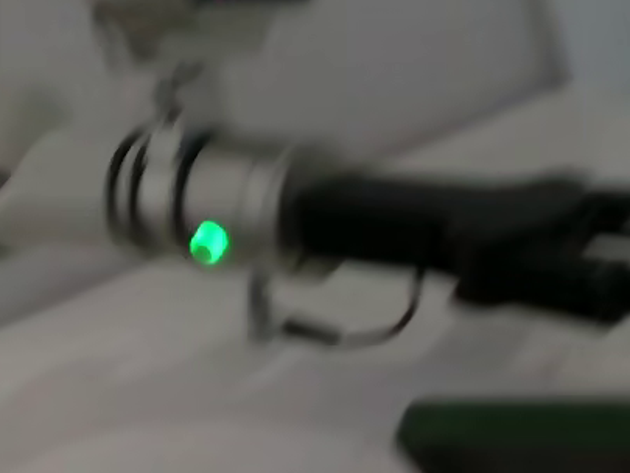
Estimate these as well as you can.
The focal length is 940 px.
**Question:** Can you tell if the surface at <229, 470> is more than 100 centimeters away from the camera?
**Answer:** no

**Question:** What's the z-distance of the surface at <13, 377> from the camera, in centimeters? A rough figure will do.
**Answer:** 73 centimeters or so.

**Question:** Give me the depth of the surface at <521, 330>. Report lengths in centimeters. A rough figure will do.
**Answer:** 52 centimeters, roughly.

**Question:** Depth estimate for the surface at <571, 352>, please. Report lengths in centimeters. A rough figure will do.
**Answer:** Approximately 48 centimeters.

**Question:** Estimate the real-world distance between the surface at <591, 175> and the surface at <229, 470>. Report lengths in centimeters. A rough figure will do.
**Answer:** About 37 centimeters apart.

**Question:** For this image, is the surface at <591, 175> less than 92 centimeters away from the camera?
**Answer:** yes

